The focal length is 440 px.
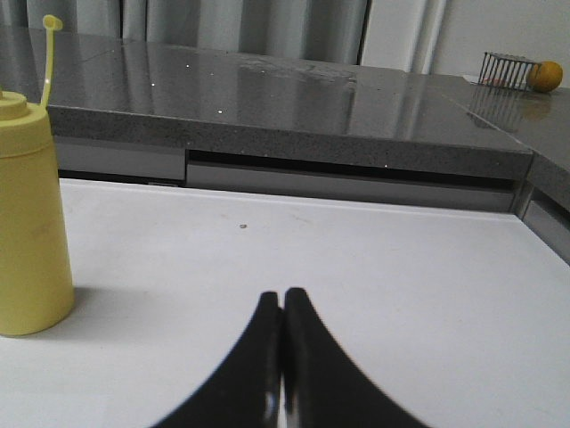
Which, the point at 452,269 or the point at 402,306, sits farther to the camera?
the point at 452,269

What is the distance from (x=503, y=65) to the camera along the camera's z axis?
100.5 cm

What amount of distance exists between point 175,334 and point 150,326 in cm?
2.2

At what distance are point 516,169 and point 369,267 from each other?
0.886 ft

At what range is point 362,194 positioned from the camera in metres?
0.611

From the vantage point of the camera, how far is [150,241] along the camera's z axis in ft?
1.535

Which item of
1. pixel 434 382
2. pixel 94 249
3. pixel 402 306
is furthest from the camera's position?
pixel 94 249

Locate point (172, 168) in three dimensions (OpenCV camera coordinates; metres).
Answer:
(-0.147, -0.047, 0.586)

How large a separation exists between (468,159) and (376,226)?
153mm

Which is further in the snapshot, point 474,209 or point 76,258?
point 474,209

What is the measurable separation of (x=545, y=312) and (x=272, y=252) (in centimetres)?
27.4

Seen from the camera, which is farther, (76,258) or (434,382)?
(76,258)

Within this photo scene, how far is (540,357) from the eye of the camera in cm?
37.3

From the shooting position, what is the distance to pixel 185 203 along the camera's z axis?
54.9cm

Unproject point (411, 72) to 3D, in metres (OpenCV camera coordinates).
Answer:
(0.317, -0.320, 1.080)

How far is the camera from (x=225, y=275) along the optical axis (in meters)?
0.428

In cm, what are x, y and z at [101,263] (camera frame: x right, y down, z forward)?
(-17.4, 5.7, 42.3)

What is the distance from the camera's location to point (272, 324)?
93 millimetres

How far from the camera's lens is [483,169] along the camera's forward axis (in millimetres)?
581

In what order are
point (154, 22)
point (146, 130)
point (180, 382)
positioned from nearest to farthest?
point (180, 382) → point (146, 130) → point (154, 22)

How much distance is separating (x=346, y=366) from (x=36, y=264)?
0.979 ft

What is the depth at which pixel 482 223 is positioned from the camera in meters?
0.590

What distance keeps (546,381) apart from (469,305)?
0.092 m
